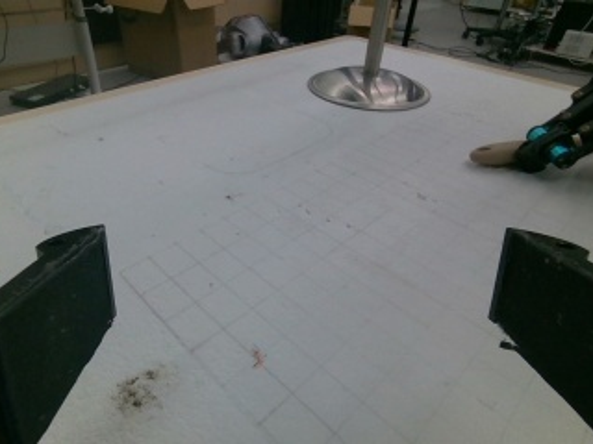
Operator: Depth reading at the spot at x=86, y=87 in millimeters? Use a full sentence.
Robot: The spot at x=86, y=87 sits 1986 mm from the camera.
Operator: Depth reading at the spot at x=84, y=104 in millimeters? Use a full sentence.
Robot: The spot at x=84, y=104 sits 420 mm from the camera.
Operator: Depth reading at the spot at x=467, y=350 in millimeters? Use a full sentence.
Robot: The spot at x=467, y=350 sits 208 mm from the camera.
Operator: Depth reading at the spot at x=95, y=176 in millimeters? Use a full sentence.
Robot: The spot at x=95, y=176 sits 308 mm from the camera.
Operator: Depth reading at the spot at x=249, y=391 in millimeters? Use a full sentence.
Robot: The spot at x=249, y=391 sits 178 mm from the camera.
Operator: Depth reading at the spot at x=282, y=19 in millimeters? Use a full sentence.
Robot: The spot at x=282, y=19 sits 2882 mm from the camera.
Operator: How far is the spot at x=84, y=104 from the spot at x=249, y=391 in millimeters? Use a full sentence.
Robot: A string stretched from the spot at x=84, y=104 to the spot at x=249, y=391 would measure 381 mm.
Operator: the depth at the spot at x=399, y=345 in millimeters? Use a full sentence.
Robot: From the lens, the spot at x=399, y=345 is about 206 mm away.
